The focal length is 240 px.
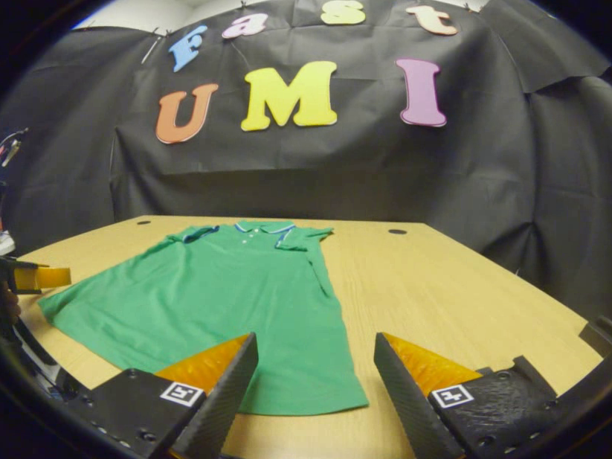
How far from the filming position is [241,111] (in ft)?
2.50

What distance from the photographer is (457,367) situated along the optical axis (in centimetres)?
8.0

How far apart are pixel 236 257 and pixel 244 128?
57.5 centimetres

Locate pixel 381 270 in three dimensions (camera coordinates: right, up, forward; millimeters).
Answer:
(132, -82, 400)

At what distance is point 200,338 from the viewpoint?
0.22 m

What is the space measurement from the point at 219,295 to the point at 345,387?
0.23 m

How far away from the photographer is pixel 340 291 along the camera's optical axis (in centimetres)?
33.7

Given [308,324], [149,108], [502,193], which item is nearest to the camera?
[308,324]

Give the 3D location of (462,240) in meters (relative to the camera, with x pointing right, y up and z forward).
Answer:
(0.534, -0.041, 0.684)

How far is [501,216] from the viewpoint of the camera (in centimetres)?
60.5

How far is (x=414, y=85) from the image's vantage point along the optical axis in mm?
596

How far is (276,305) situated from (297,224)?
45.7 centimetres

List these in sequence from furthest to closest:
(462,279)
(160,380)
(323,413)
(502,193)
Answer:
1. (502,193)
2. (462,279)
3. (323,413)
4. (160,380)

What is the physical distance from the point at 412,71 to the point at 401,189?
496mm

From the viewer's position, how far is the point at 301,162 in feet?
2.46

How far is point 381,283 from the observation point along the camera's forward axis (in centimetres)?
35.2

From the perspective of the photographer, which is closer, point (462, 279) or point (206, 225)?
point (462, 279)

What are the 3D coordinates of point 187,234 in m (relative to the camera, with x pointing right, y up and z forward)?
(-0.314, -0.014, 0.575)

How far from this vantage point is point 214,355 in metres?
0.11

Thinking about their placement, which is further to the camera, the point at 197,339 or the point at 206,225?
the point at 206,225

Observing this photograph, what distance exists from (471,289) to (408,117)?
24.37 inches

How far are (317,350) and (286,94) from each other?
854 mm

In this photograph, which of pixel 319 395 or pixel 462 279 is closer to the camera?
pixel 319 395
